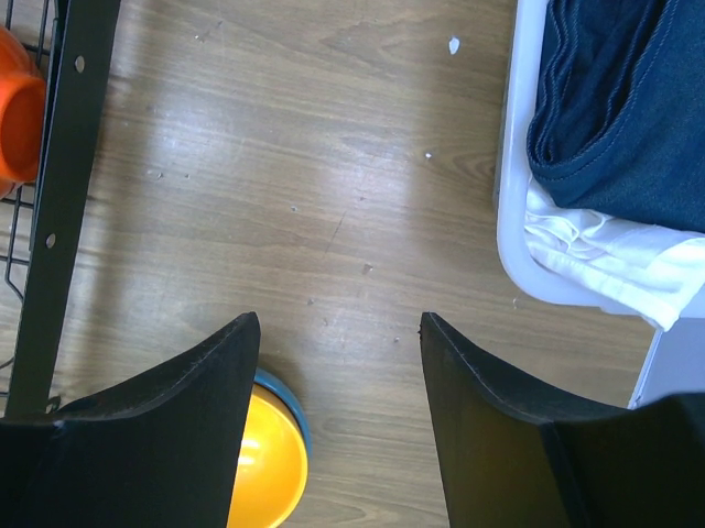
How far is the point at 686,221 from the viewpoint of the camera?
0.214 m

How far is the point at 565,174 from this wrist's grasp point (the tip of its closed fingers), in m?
0.120

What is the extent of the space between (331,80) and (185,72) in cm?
9.4

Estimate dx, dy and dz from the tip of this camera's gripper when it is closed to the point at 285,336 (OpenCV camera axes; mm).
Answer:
(-45, 32, 169)

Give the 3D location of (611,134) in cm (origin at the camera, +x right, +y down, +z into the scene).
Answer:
(10.5, -5.4, 17.5)

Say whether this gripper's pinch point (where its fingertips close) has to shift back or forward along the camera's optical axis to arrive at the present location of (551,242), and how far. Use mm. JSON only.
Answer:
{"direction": "forward", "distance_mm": 76}

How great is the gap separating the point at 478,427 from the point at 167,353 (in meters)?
0.282

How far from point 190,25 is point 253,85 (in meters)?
0.053

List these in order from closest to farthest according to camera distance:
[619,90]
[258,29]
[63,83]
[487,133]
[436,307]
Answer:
[619,90], [63,83], [258,29], [487,133], [436,307]

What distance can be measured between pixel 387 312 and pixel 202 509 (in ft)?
0.778

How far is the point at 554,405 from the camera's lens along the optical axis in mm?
70

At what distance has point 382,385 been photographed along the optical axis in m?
0.334

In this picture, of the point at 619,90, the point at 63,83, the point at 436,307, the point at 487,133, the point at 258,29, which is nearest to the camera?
the point at 619,90

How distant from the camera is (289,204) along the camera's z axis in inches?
11.81

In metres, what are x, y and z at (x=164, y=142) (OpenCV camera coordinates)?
(-0.126, -0.082, 0.284)

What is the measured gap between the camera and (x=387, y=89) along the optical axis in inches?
11.50

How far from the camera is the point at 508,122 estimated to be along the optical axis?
0.201 metres

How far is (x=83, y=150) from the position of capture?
0.246 metres

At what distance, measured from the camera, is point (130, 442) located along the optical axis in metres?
0.064

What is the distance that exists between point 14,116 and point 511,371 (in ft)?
0.799

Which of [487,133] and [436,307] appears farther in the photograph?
[436,307]

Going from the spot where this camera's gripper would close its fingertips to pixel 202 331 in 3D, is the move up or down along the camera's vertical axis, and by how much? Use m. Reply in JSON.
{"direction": "down", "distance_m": 0.028}

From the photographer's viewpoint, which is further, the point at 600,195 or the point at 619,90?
the point at 600,195

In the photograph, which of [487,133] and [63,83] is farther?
[487,133]

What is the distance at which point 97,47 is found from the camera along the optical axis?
23.4cm

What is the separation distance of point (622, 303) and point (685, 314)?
0.054 meters

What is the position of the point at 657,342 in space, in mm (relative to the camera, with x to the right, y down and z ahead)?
(248, 63, 352)
